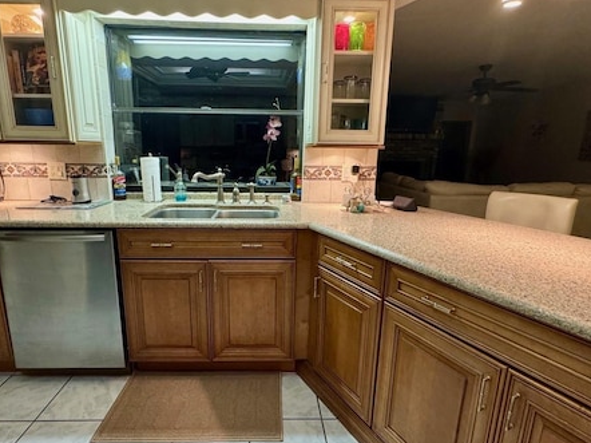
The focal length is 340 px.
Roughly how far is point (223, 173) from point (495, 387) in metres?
2.07

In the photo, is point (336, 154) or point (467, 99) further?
point (467, 99)

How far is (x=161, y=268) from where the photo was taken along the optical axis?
177cm

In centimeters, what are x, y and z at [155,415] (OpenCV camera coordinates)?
(-71, 98, 163)

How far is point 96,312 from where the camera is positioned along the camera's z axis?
1.78m

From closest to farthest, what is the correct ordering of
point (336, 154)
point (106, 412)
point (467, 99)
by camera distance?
point (106, 412)
point (336, 154)
point (467, 99)

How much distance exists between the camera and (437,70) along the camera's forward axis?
476 cm

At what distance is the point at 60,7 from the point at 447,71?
181 inches

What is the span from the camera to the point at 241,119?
2.53m

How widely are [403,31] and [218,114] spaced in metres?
2.11

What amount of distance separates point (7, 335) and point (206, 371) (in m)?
1.13

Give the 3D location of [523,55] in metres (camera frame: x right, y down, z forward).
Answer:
(2.73, -1.99, 4.28)

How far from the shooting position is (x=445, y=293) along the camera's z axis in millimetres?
1112

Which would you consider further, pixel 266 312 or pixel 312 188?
pixel 312 188

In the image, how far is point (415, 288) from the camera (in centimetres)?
122

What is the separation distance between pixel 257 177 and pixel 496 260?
1743 mm

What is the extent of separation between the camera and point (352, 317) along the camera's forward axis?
5.07 feet

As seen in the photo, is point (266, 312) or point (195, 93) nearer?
point (266, 312)

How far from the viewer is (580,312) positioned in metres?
0.84

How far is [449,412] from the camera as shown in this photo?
1.13 meters

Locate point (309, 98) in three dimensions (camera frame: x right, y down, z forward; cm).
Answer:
(9, -84, 234)

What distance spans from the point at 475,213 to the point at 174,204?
3041 millimetres

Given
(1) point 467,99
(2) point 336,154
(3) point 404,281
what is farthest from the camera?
(1) point 467,99
